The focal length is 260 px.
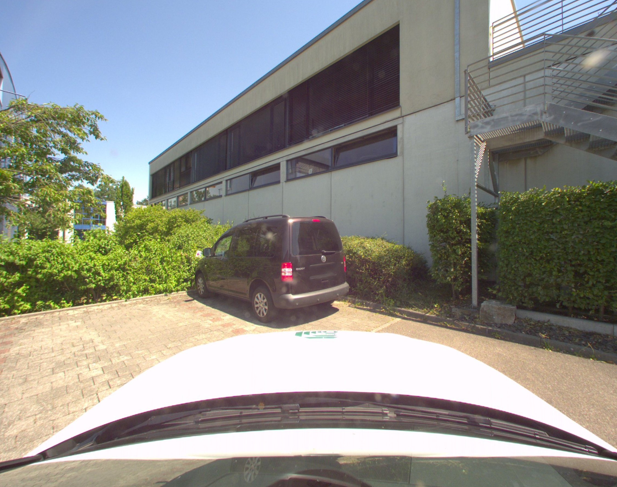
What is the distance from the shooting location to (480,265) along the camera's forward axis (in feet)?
17.5

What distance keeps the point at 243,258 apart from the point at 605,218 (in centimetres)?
553

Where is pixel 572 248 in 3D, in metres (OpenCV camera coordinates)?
(3.68, 0.06, 3.62)

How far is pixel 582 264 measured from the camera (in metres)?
3.63

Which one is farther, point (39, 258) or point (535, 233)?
point (39, 258)

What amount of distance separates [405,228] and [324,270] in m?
4.03

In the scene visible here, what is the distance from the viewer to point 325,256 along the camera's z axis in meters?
4.79

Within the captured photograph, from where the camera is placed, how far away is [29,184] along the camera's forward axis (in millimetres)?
7401

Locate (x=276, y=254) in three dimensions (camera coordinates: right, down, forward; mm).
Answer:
(-535, 177, 4451)

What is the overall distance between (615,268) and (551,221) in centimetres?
87

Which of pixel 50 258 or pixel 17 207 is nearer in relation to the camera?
pixel 50 258

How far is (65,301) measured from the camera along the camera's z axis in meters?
5.73

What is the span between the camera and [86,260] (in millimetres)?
5798

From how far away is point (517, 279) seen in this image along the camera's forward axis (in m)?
4.13

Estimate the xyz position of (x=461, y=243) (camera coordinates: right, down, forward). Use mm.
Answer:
(2934, -8, 5029)

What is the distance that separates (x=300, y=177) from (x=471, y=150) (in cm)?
742

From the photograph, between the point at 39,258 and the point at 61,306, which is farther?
the point at 61,306

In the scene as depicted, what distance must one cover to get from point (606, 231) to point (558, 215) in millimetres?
517

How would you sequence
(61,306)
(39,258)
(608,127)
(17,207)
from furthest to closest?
(17,207) > (61,306) > (39,258) > (608,127)

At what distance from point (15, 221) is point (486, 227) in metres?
11.2

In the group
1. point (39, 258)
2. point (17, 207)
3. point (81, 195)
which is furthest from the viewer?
point (81, 195)

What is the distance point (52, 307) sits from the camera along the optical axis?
565cm

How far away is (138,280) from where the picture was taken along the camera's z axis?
6.68m
